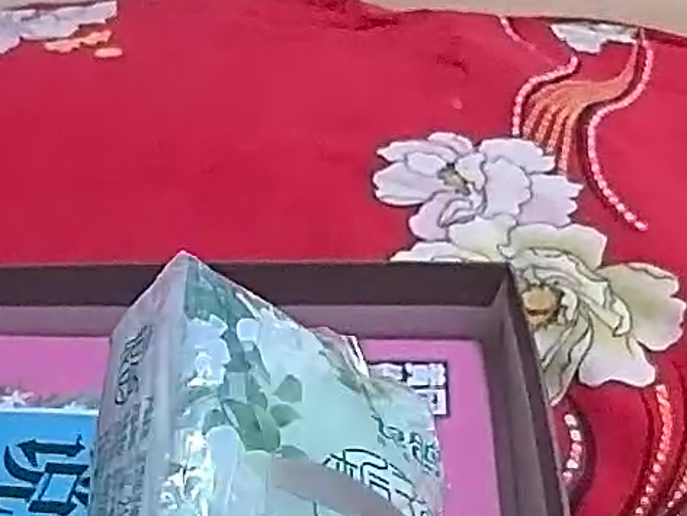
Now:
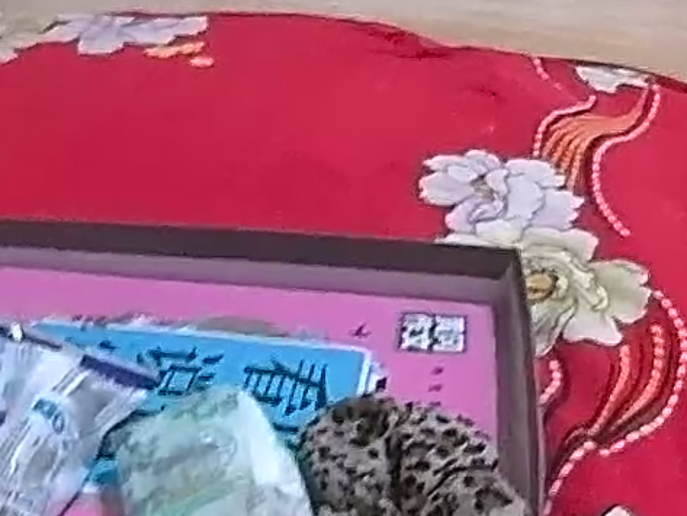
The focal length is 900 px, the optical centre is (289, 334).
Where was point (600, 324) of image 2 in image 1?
[625, 357]
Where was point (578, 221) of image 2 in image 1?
[578, 214]
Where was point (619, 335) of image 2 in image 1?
[652, 369]
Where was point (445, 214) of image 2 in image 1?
[409, 217]
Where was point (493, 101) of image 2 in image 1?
[457, 71]
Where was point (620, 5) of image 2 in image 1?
out of view
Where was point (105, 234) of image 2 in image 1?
out of view
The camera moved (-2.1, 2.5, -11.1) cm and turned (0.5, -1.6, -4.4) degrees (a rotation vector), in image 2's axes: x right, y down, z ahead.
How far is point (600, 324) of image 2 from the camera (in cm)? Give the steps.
Same point in image 1: (625, 357)
Lens distortion: too large to triangulate
Estimated depth ≈ 41.7 cm
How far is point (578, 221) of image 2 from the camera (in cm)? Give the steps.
Same point in image 1: (578, 214)
Lens distortion: too large to triangulate
Estimated depth ≈ 50.6 cm
